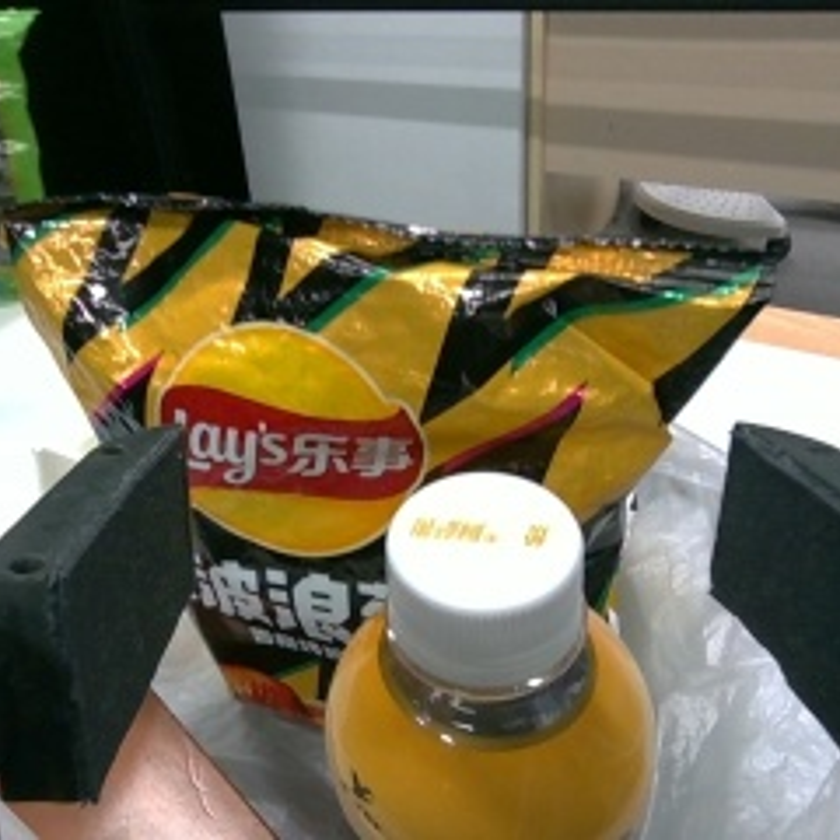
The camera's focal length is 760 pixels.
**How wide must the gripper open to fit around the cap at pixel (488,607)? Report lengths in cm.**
2.7 cm

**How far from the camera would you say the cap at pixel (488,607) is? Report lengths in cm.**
10.4 cm

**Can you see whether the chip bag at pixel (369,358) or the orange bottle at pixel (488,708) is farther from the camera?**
the chip bag

